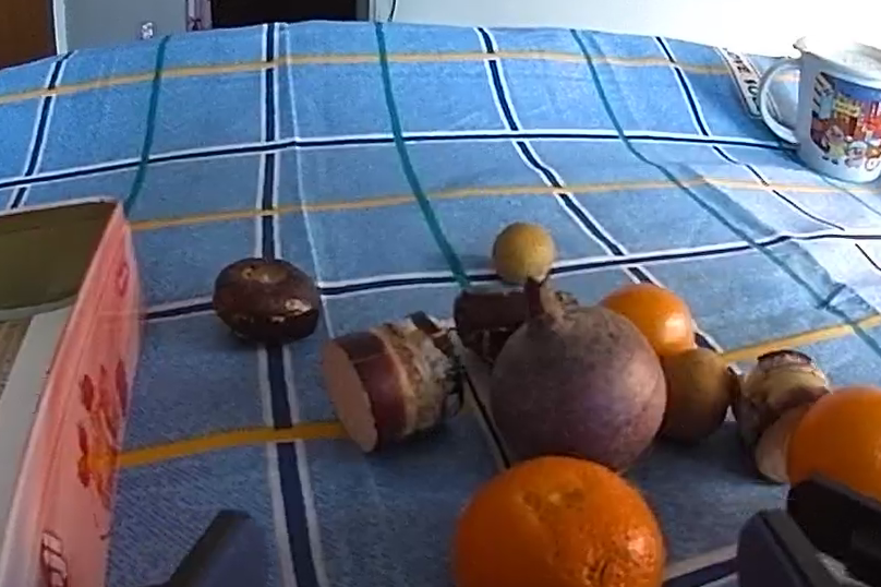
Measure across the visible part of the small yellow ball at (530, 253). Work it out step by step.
Real size: about 2.8 cm
Edge pixels: (491, 253), (557, 253)
Size in the image = 557 - 491 = 66 px
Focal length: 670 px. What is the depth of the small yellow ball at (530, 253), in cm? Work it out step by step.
Depth = focal length * real size / size in the image = 670 * 2.8 / 66 = 28.4 cm
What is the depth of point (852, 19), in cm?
98.9
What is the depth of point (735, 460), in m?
0.199
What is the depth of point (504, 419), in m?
0.178
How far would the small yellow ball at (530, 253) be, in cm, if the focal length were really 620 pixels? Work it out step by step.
Depth = focal length * real size / size in the image = 620 * 2.8 / 66 = 26.3 cm
